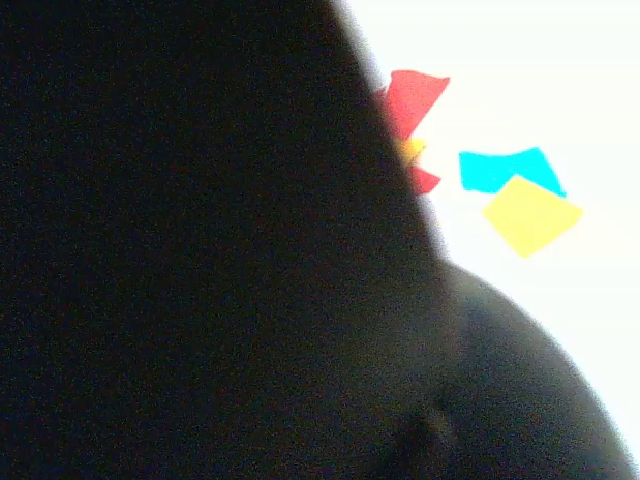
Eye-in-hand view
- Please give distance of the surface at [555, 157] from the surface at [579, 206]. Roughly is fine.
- approximately 4 cm
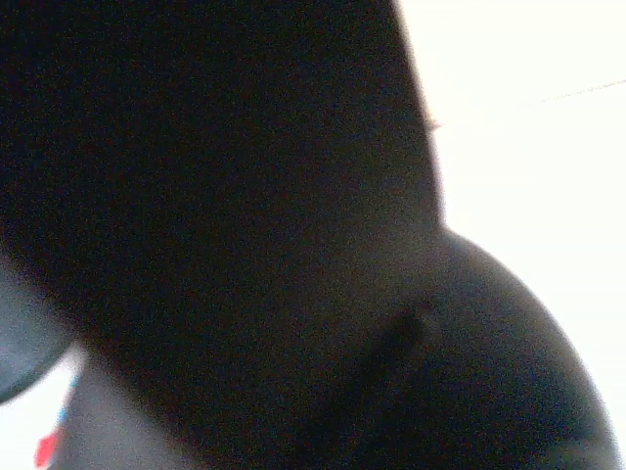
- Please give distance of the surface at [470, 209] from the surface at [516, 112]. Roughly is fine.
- approximately 14 cm
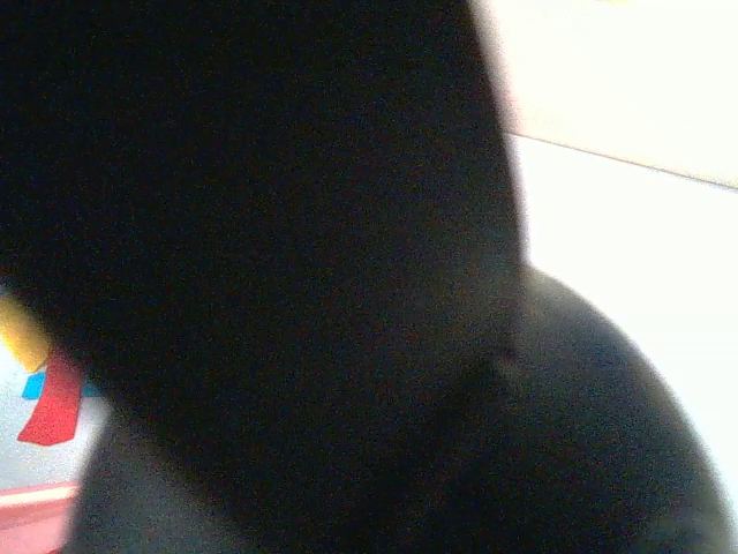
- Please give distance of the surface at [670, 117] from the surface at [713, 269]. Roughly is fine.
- approximately 13 cm
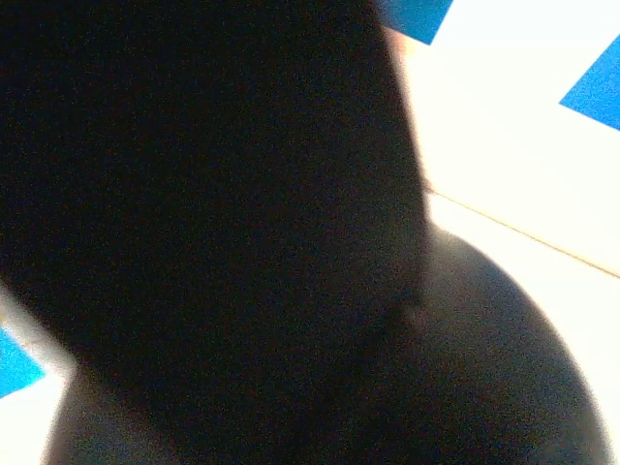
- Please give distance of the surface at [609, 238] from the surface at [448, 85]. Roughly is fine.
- approximately 24 cm
